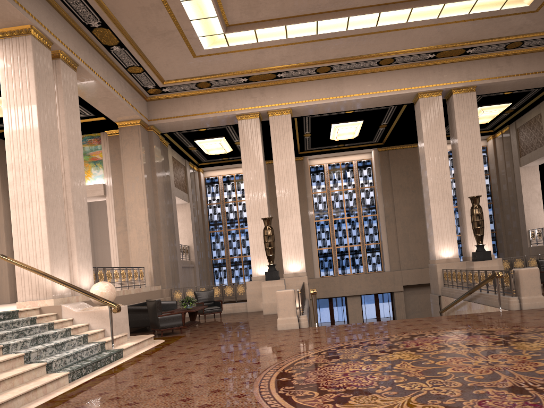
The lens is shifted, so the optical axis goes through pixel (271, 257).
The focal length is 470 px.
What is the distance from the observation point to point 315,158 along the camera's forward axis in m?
22.2

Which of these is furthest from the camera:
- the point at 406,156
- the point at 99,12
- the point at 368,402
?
the point at 406,156

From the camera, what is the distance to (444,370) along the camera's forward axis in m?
5.07

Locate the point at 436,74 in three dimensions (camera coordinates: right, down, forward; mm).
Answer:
(5114, -5693, 14512)

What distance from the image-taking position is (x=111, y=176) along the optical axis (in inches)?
610

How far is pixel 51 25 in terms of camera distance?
9.59 m

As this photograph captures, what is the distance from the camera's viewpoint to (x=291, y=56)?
13.5 metres

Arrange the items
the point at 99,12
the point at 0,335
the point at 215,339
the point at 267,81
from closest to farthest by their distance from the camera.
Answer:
the point at 0,335 → the point at 215,339 → the point at 99,12 → the point at 267,81

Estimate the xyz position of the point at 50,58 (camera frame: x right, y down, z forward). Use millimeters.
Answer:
(-4557, -4099, 9639)

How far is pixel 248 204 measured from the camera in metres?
15.1

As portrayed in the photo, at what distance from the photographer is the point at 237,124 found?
52.7 ft

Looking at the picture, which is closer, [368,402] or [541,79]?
[368,402]

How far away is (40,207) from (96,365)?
3650 mm

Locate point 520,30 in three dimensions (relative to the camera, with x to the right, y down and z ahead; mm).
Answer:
(7013, -6401, 13188)

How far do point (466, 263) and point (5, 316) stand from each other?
11.6 m

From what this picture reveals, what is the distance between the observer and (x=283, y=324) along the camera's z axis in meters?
9.61

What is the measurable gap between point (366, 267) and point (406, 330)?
46.3ft

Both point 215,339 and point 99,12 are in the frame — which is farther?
point 99,12

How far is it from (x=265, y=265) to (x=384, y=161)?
9.55m

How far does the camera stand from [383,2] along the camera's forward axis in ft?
37.1

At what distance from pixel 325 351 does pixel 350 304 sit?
1476 cm

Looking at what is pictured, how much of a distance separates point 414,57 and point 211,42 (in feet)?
20.2

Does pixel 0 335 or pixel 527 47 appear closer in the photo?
pixel 0 335
